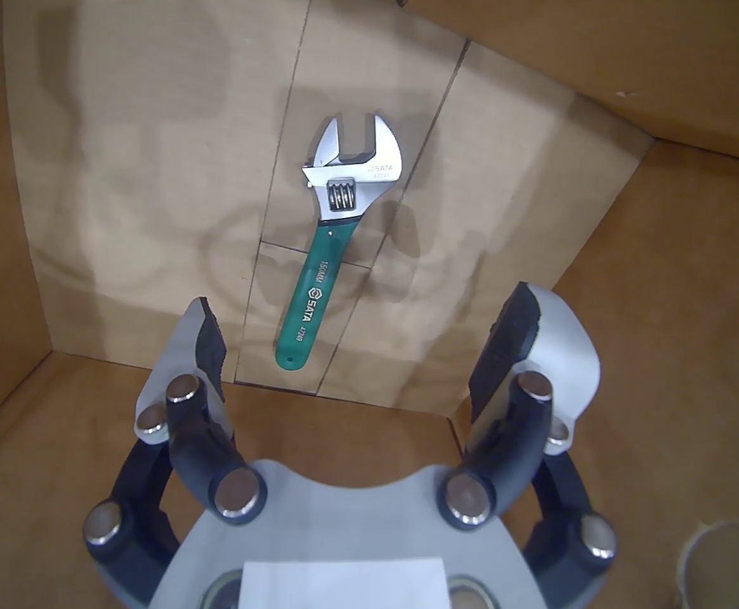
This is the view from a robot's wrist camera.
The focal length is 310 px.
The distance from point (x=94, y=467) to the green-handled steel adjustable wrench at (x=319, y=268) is 149 millimetres.
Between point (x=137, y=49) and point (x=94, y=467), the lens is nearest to point (x=137, y=49).
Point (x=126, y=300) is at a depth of 163 millimetres.
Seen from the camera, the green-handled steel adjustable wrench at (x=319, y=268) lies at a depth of 158 millimetres.
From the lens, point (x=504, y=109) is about 128 millimetres away.
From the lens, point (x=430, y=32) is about 109 millimetres away.
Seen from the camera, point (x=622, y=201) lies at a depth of 153 millimetres.
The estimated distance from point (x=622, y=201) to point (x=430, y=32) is 129 millimetres.
